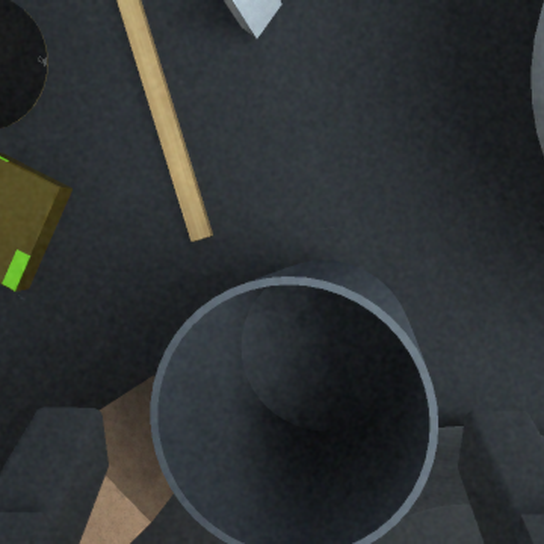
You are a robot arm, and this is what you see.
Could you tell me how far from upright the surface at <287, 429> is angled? 2 degrees
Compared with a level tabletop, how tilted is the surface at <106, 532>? 0 degrees
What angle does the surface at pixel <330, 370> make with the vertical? 90 degrees
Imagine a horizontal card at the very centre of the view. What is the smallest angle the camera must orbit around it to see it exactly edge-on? 80 degrees
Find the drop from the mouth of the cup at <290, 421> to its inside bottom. 4.7 inches
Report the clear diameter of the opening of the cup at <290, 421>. 3.2 inches
